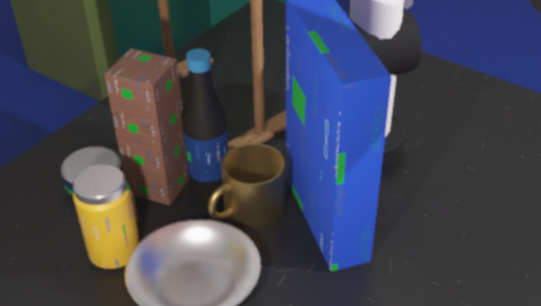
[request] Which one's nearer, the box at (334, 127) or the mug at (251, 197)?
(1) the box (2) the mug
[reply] 1
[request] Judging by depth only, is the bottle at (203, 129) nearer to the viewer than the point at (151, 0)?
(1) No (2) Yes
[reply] 2
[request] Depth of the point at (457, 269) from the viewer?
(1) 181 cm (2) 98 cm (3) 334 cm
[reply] 2
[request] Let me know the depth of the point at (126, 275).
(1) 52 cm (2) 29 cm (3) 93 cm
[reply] 3
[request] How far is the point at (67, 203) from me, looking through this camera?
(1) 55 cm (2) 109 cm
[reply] 2
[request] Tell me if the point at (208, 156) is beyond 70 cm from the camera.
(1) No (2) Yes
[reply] 2
